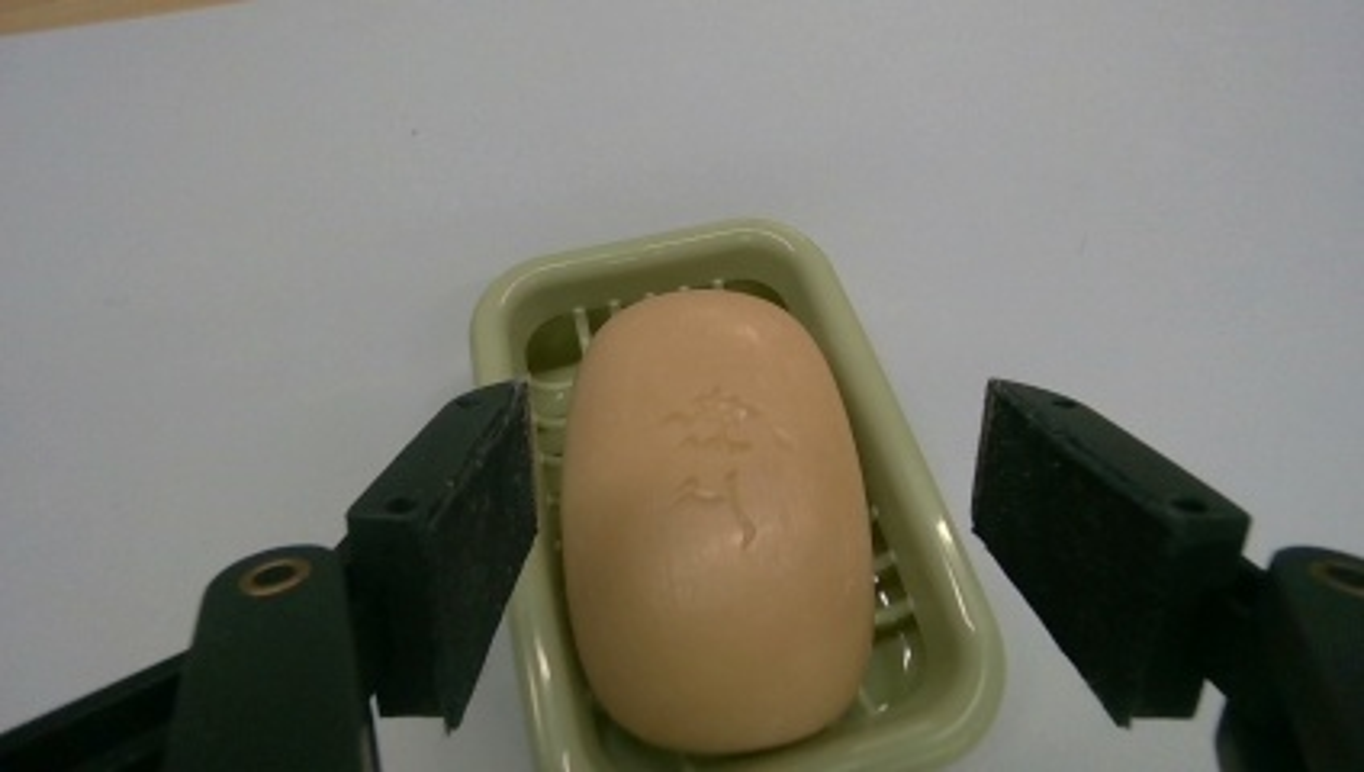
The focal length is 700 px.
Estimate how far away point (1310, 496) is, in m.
0.172
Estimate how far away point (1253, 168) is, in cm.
22.5
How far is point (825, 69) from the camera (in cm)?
24.6
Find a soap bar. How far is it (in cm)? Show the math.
Position in the image: (712, 506)
Endpoints: (561, 521), (866, 521)
Apparent size = 866 − 561 = 305 px
True size ≈ 5.5 cm
Distance = focal length × true size ÷ apparent size = 700 × 5.5 ÷ 305 = 12.6 cm
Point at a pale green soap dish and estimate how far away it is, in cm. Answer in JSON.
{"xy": [921, 715], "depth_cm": 12.0}
